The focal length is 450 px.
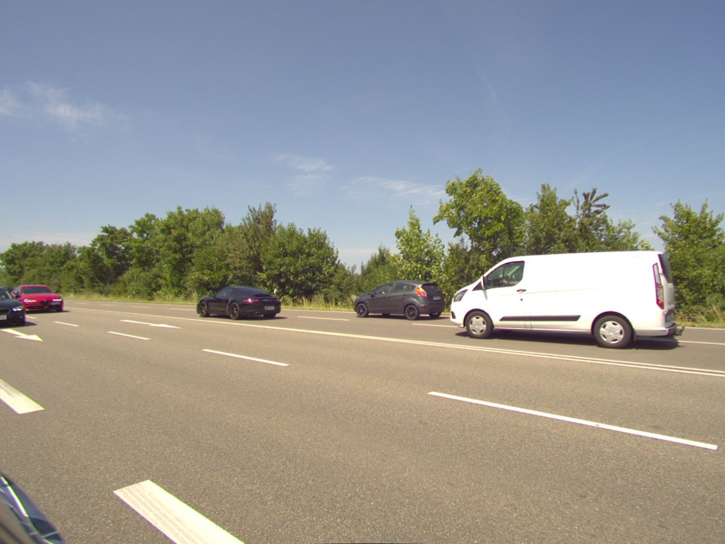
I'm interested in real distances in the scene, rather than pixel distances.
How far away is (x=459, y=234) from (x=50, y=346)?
18552 millimetres

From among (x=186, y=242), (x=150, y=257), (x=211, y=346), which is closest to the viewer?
(x=211, y=346)

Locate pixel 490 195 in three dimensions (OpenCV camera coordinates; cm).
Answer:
(650, -376, 2283)

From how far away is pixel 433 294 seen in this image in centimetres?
1592

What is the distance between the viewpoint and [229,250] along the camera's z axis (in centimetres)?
3541

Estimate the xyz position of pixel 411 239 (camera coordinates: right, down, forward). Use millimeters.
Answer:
(2849, -1832, 26096)

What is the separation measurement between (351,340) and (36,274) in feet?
291

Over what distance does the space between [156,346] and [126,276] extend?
46653mm

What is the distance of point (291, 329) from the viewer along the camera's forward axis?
48.0 feet

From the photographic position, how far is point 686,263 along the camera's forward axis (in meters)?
8.34

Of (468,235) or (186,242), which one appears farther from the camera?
(186,242)

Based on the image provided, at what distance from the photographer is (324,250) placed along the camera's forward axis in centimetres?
3331

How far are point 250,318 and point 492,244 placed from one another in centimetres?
1221

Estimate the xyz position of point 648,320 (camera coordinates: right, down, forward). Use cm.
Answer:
(554, 92, 863)

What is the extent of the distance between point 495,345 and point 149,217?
50572 millimetres

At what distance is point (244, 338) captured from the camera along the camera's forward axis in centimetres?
1228

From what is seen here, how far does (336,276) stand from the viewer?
32.0 m

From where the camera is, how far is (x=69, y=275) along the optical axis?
70.2 metres

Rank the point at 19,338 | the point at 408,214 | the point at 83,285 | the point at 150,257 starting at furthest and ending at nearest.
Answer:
the point at 83,285 → the point at 150,257 → the point at 408,214 → the point at 19,338

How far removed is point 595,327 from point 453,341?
10.2ft

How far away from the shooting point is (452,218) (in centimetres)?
2311

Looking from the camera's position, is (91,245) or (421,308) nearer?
(421,308)

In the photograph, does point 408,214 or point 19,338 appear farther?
point 408,214
